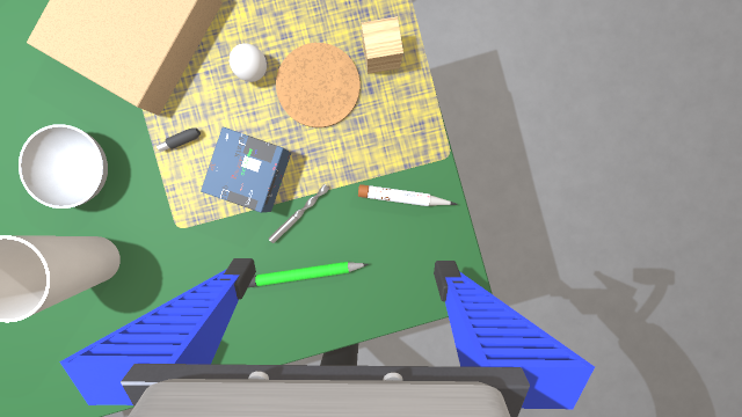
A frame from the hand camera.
1. The marker at (400, 196) vs the coaster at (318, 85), closer to tool tip?
The marker
2. Would the hand remain short of the plug following a 50 centimetres forward move along its axis? (yes/no)
No
3. Relative to the gripper, where exactly is the ball: left/right, above/below, ahead/behind?
Left: 12.3 centimetres; up: 7.2 centimetres; forward: 26.2 centimetres
4. Distance and direction, both horizontal and vertical, from the gripper's aim to the block at (382, 44)?
Right: 2.3 centimetres; up: 9.0 centimetres
5. please estimate depth for the block at (382, 44)
33.6 centimetres
6. The box at (246, 170), the point at (255, 298): which is nearer to the fingertips?
The box at (246, 170)
